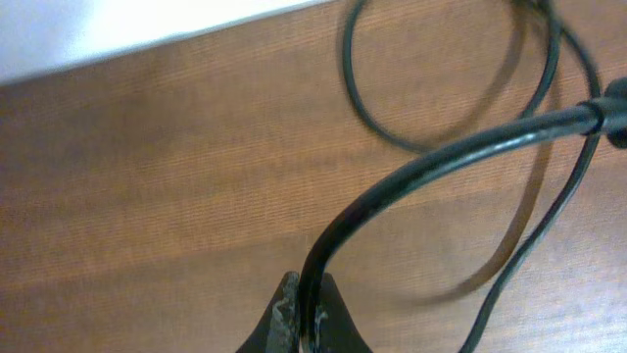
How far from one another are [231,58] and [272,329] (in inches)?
7.83

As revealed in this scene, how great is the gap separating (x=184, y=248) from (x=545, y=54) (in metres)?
0.27

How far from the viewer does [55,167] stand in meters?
0.23

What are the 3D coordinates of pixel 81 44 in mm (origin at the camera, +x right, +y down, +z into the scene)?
(-160, -91, 217)

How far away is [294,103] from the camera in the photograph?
0.21 metres

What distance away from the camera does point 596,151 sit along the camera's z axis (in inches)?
7.62

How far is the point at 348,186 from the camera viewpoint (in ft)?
0.68

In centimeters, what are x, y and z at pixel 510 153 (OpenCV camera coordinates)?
(12.4, -1.5, 19.8)

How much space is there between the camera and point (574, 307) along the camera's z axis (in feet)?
0.62

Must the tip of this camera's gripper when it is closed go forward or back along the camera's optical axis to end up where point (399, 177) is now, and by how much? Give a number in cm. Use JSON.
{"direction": "back", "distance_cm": 2.4}

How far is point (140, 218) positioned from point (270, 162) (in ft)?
0.33

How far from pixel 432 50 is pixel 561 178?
0.11m

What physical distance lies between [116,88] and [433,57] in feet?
0.72

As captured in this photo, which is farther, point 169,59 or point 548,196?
point 169,59

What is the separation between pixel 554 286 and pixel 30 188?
35.8cm

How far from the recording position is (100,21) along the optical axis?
0.656 feet

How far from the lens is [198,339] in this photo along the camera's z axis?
210 mm

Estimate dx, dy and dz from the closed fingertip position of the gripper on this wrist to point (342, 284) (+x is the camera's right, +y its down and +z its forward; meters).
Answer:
(0.019, 0.035, 0.108)

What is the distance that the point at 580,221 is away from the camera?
19.2 centimetres

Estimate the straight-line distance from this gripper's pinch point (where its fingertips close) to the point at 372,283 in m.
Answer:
0.12

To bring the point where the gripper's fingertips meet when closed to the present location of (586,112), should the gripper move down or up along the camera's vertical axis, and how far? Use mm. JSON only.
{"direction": "up", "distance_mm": 48}

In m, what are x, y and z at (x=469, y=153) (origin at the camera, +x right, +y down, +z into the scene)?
(0.033, -0.005, 0.066)

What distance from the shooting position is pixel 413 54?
207 millimetres

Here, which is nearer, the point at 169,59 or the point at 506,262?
the point at 506,262

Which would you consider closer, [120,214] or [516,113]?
[516,113]
